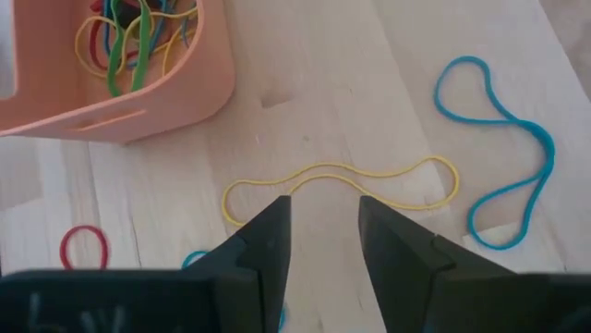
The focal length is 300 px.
Which has the lower depth value, pixel <394, 305> or pixel <512, 131>?
Answer: pixel <394, 305>
Of pixel <302, 296> and pixel <263, 294>, which sits deeper in the scene?
Answer: pixel <302, 296>
Judge whether pixel <43, 67> lies more than 20 inches away from the camera. Return a boolean.
Answer: false
what is distance of pixel <77, 33> to the camera
Measure in inches.
Answer: roughly 8.9 inches
If I drew a straight line from pixel <512, 131> to pixel <77, 33>, how long would it be in inches?
Answer: roughly 12.2 inches
How far is pixel <55, 15> from me, looking through this camera in inches?
Answer: roughly 8.4 inches
